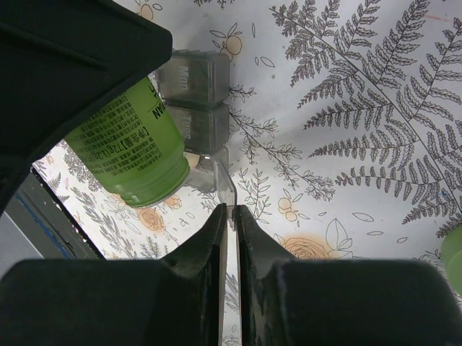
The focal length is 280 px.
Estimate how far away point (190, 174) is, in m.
0.18
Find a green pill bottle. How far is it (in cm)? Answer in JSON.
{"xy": [131, 144], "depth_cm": 12.9}
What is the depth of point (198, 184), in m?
0.18
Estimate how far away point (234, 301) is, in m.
0.27
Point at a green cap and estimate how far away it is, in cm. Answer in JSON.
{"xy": [451, 248], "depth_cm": 15.2}
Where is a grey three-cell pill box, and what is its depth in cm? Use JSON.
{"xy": [195, 76], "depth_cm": 15.2}
